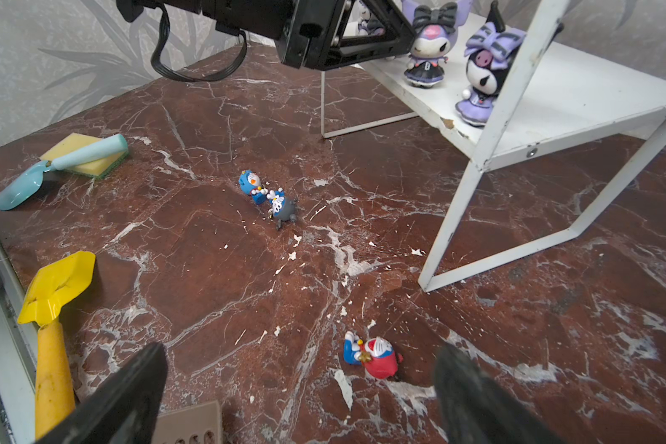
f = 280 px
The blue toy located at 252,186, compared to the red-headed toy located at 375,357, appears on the left side in the image.
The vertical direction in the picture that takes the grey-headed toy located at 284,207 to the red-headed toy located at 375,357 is down.
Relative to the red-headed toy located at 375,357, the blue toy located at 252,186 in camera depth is farther.
